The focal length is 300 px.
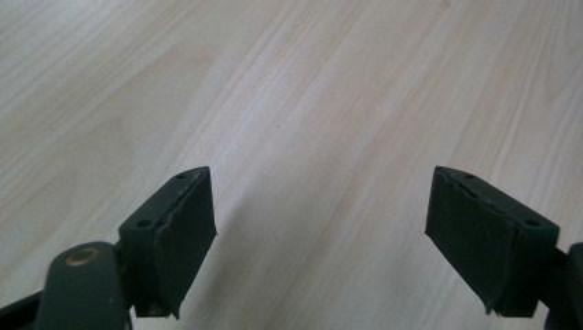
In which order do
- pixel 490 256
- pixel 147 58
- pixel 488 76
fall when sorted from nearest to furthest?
1. pixel 490 256
2. pixel 147 58
3. pixel 488 76

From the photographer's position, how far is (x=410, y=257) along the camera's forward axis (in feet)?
0.454

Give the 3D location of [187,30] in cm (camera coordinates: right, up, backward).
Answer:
(-5.5, 7.1, -15.7)

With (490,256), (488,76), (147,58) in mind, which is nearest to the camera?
(490,256)

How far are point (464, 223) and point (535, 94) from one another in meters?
0.145

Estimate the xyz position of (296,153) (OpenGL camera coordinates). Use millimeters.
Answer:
(2, 6, -146)

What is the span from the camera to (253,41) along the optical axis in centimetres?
16.0

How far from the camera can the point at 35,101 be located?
0.451 feet

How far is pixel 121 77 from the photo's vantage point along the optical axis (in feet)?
0.478

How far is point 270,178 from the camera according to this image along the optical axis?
5.55 inches

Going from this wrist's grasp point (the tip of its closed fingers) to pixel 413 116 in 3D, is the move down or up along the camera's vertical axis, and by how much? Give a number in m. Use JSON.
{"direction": "up", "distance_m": 0.034}

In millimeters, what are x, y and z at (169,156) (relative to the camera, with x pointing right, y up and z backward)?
(-57, 4, -138)

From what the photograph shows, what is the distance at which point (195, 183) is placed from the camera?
86 mm

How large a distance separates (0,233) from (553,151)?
269 mm

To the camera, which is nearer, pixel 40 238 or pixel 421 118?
pixel 40 238

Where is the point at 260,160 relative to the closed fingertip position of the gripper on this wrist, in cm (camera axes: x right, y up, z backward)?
(-2.4, 1.0, -2.9)

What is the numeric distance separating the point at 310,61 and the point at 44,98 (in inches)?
5.11

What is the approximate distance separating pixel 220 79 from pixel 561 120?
0.632 feet

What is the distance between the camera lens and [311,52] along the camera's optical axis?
0.533 feet

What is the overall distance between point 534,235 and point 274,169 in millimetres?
100

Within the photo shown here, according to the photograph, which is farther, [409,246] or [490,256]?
[409,246]

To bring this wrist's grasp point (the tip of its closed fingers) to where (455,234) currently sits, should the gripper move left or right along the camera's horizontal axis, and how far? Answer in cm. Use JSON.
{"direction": "right", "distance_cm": 3.7}

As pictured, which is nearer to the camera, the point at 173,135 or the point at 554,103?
the point at 173,135

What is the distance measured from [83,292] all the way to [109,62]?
0.131 metres

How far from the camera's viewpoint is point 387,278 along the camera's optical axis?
0.441ft

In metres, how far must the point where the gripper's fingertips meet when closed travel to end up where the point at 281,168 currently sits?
0.033

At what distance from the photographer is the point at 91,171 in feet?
0.435
